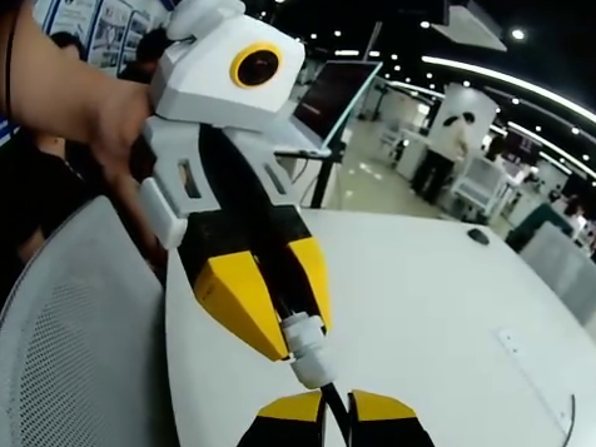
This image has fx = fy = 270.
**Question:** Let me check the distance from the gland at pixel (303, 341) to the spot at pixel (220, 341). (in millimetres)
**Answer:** about 243 millimetres

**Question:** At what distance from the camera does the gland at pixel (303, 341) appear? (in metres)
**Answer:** about 0.100 metres

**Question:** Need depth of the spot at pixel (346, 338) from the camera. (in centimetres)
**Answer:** about 34.2 centimetres

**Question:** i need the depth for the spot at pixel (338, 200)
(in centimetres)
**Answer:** about 265.3 centimetres

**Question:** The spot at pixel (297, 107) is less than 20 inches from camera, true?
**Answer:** nope

